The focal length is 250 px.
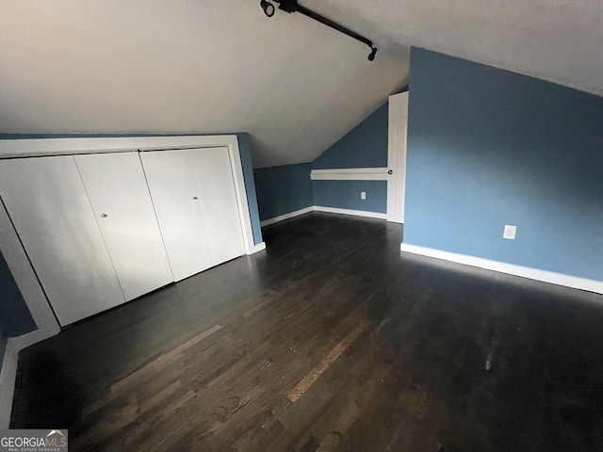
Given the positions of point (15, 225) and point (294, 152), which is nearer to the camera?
point (15, 225)

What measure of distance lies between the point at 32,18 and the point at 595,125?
3.53 meters

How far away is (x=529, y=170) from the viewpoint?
2131 mm

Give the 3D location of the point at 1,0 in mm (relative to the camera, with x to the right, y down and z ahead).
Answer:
(-1366, -1027, 1143)

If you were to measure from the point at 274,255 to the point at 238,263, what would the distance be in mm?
458

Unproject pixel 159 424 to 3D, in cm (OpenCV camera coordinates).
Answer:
(-72, 101, 127)

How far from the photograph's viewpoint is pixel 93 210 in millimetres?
2152

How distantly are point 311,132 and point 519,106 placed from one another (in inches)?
97.3

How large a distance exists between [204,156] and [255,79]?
3.30ft

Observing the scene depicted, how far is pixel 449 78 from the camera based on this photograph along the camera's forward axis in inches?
92.4

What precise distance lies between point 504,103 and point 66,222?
378 cm

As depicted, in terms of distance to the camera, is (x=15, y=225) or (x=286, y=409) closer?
(x=286, y=409)

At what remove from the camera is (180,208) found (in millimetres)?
2691

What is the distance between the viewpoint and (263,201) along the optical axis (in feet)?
14.8

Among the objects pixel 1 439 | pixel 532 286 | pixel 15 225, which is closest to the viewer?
pixel 1 439

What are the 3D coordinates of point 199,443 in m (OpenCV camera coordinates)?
(-0.48, 1.02, 1.17)

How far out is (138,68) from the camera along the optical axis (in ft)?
5.56

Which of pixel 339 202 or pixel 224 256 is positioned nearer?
pixel 224 256

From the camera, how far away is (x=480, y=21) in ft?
4.49

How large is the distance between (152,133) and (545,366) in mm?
3433

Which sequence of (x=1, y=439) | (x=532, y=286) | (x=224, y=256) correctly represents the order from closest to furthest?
(x=1, y=439), (x=532, y=286), (x=224, y=256)

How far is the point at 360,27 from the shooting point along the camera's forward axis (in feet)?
7.16

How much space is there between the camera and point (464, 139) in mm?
2389
